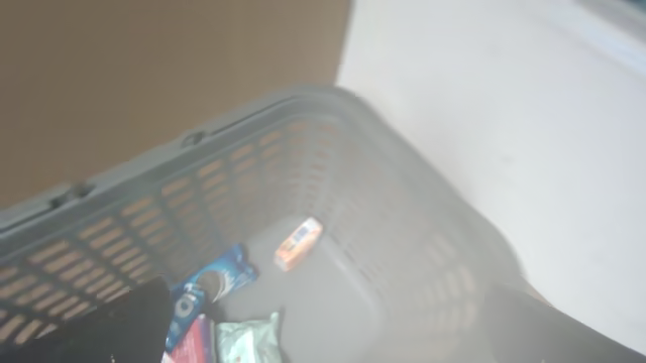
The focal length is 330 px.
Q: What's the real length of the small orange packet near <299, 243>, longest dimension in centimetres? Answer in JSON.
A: {"value_cm": 9.0}
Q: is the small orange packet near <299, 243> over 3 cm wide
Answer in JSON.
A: {"value": true}
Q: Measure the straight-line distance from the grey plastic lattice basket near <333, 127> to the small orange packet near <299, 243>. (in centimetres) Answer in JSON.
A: {"value_cm": 19.1}
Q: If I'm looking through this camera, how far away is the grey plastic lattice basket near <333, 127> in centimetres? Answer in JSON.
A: {"value_cm": 38.1}
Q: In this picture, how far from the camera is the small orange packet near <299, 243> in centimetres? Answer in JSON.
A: {"value_cm": 48.4}
